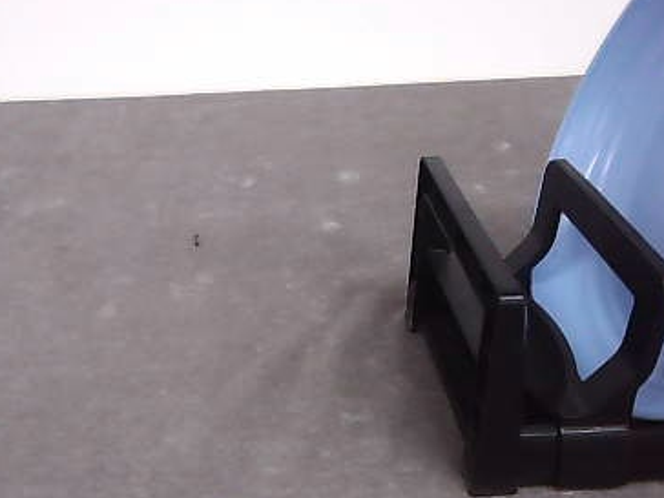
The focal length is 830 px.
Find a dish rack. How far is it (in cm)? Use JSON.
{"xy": [539, 425], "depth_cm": 28.6}
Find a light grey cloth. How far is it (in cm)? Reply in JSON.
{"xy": [61, 376], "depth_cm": 36.4}
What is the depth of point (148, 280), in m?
0.435
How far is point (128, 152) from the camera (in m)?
0.597
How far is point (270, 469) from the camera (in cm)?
30.7
